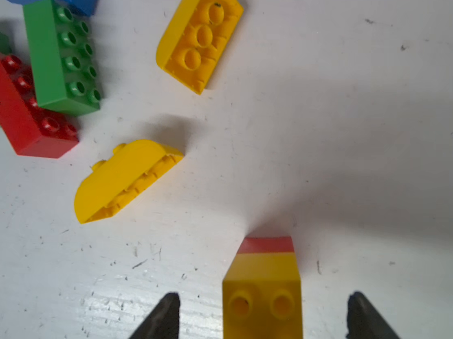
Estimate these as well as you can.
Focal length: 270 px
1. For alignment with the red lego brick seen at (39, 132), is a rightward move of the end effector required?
Nope.
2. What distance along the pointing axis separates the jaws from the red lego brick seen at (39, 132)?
0.089 meters forward.
